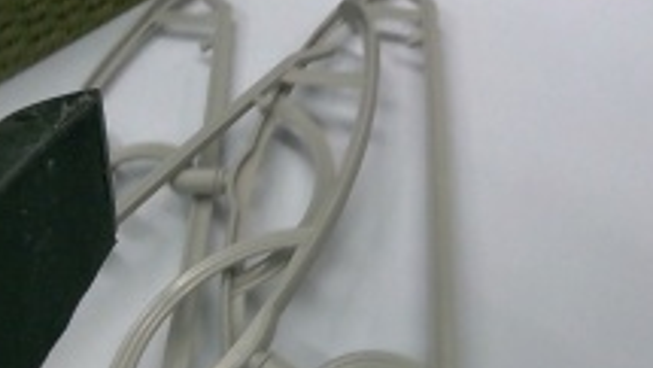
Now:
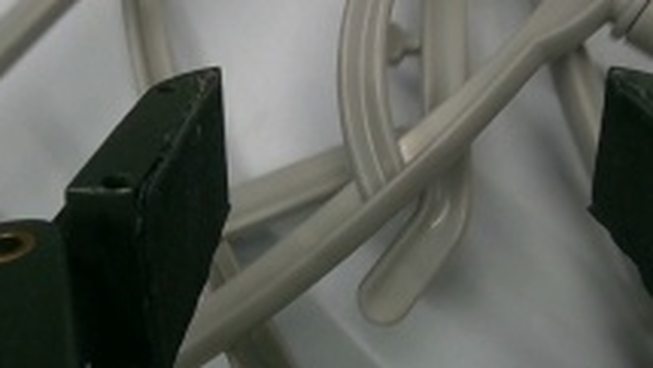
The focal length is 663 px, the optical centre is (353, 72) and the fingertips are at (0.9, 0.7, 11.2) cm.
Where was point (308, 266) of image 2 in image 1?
out of view
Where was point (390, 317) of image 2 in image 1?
out of view
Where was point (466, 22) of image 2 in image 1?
out of view
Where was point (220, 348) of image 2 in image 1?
out of view
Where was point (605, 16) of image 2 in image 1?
out of view
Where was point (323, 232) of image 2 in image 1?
out of view
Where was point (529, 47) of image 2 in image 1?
out of view
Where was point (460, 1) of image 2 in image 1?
[185, 364]
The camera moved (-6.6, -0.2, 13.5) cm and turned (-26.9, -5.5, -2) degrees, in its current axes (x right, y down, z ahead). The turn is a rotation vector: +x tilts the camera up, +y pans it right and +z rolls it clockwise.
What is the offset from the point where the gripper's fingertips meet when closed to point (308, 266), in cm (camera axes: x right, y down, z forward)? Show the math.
Match in image 1: out of view, so can't triangulate
Depth by eye ~ 12.6 cm
Right of the camera = (x - centre x) * depth / focal length = (308 - 353) * 12.6 / 663 = -0.9 cm
Down from the camera = (y - centre y) * depth / focal length = (266 - 72) * 12.6 / 663 = 3.7 cm
Offset = (right, down, depth) - fingertips = (-0.9, 3.7, 12.6) - (0.9, 0.7, 11.2) = (-1.8, 3.0, 1.4) cm
Between the fingers? no
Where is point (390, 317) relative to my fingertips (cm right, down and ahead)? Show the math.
Match in image 1: out of view, so can't triangulate
Depth by eye ~ 12.3 cm
Right of the camera = (x - centre x) * depth / focal length = (390 - 353) * 12.3 / 663 = 0.7 cm
Down from the camera = (y - centre y) * depth / focal length = (317 - 72) * 12.3 / 663 = 4.5 cm
Offset = (right, down, depth) - fingertips = (0.7, 4.5, 12.3) - (0.9, 0.7, 11.2) = (-0.2, 3.8, 1.1) cm
Between the fingers? no
